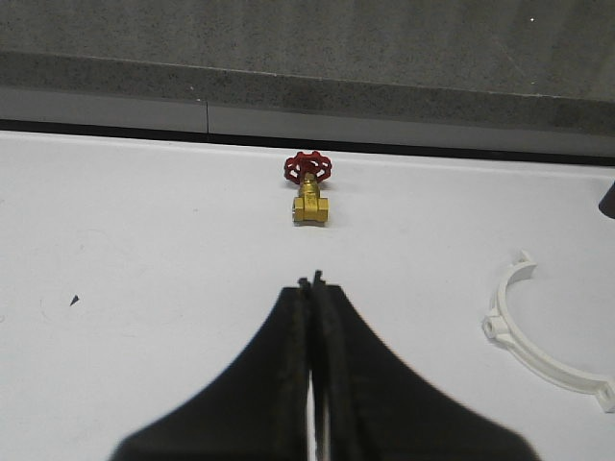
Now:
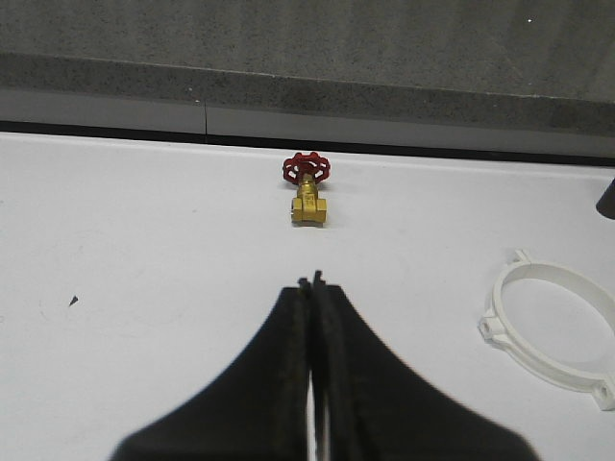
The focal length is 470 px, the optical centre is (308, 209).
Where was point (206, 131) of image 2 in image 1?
[207, 130]
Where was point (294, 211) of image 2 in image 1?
[296, 211]
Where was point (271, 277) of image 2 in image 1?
[272, 276]
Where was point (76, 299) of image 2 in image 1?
[77, 298]
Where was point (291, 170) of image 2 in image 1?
[293, 169]
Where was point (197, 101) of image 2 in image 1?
[198, 100]
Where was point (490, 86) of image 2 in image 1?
[493, 86]
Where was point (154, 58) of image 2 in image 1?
[155, 56]
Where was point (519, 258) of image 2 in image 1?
[525, 259]
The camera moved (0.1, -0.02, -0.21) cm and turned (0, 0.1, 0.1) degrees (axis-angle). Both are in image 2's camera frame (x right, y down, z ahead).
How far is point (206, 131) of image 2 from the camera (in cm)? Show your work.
Same point in image 1: (207, 130)
Lens distortion: small
Without the rotation = (207, 130) rotated by (0, -0.1, -0.1) degrees = (206, 130)
Disparity in y = 130 - 131 = -1 px, too small to triangulate
Depth by eye: about 56.8 cm
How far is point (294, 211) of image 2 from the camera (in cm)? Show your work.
Same point in image 1: (296, 211)
Lens distortion: small
Without the rotation = (296, 211) rotated by (0, -0.1, -0.1) degrees = (295, 211)
Disparity in x = 295 - 294 = 1 px, too small to triangulate
Depth by eye: about 47.5 cm
